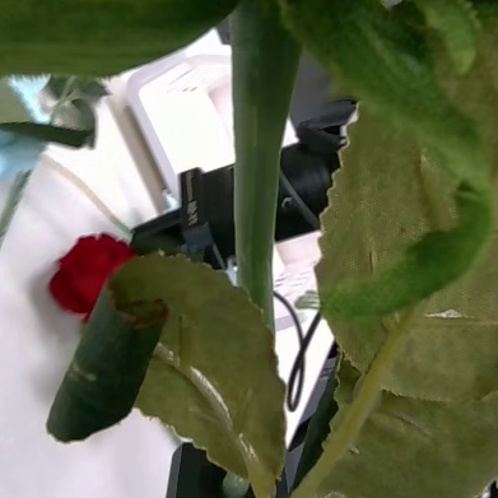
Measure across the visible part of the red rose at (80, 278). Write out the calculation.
Physical span ≈ 7.6 cm
Edge pixels: (61, 305), (112, 236)
Span in the image = √((112 − 61)² + (305 − 236)²) = 86 px
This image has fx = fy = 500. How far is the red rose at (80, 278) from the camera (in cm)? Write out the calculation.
Distance from the camera = focal length × physical span / span in the image = 500 × 7.6 / 86 = 44.2 cm
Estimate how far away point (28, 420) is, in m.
0.381
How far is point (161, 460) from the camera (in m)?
0.481
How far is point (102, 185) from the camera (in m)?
0.547
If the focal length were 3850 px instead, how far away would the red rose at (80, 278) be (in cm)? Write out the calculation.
Distance from the camera = focal length × physical span / span in the image = 3850 × 7.6 / 86 = 340.2 cm
